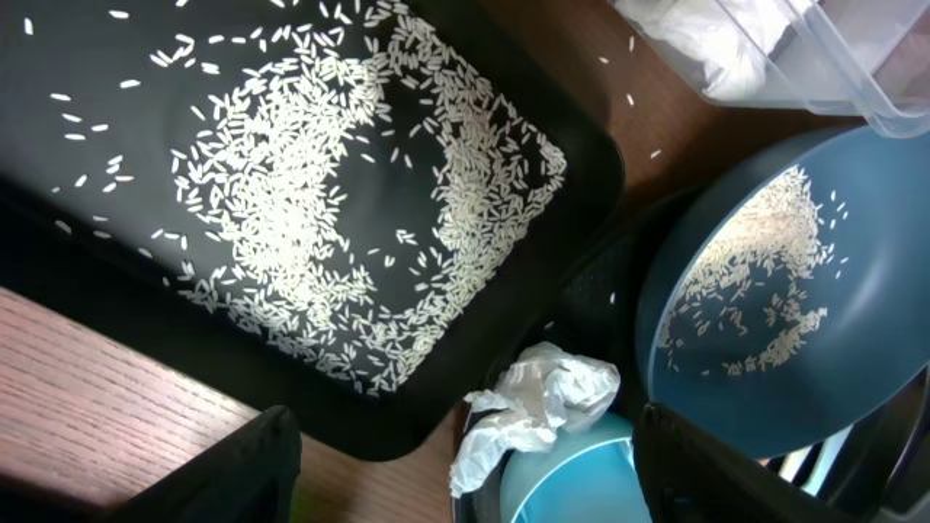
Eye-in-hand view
Left or right: which direction should I push the shallow black tray at 108,295 to widen its gap from the photo's centre line?
Options: right | left
left

Scanning the camera image from right to left, does the white tissue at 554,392 show up later than the gripper?
Options: yes | no
no

If the gripper pulled the white tissue sideways toward itself, which way would the white tissue slide, right or left, from the camera's view?
Options: left | right
left

